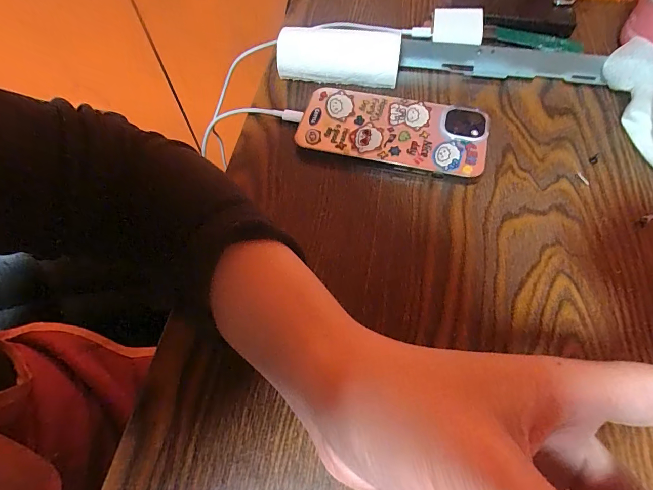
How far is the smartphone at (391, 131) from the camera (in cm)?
28.5
